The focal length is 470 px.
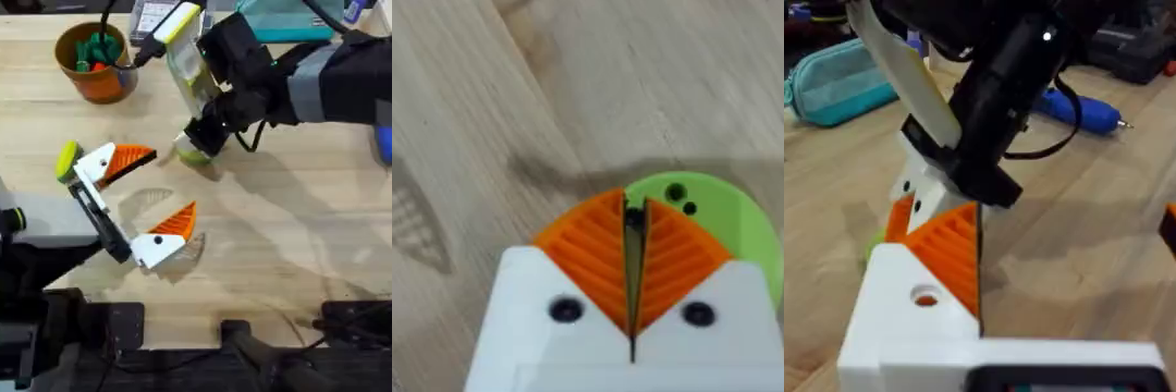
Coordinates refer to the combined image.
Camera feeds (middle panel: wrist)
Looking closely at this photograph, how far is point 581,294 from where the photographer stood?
14.4 centimetres

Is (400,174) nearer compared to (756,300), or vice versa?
(756,300)

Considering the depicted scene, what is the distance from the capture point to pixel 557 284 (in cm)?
14.8

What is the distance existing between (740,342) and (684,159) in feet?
0.38

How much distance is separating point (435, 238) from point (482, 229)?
0.082ft

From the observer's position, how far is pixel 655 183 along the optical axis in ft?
0.68

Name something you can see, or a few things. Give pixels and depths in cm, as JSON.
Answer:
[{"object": "green disc", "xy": [731, 227], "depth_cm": 20.0}]

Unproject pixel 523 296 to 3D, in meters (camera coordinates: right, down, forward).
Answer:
(-0.019, 0.030, 0.143)

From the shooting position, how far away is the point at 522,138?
0.777 feet

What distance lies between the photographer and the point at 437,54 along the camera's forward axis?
244 mm

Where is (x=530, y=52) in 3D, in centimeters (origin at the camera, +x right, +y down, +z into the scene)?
(-2.9, -7.2, 23.7)

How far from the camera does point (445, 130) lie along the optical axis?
242 mm

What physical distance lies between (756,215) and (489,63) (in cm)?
14.9

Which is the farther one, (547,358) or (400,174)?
(400,174)

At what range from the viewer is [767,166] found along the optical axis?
0.721 ft

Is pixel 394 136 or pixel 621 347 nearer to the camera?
pixel 621 347

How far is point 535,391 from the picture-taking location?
10.6 cm
